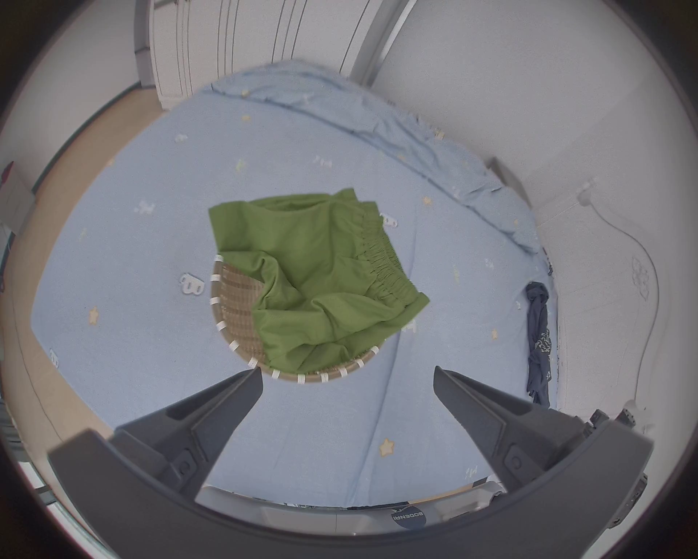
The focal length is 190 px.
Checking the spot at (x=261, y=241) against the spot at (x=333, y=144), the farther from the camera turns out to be the spot at (x=333, y=144).
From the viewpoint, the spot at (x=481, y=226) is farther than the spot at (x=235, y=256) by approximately 0.399 metres.
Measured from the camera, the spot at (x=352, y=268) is 0.293 metres away.
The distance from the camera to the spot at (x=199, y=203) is 0.303 metres.
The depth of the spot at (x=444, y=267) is 0.460 metres.
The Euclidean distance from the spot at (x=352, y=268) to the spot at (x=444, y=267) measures 0.295 metres.
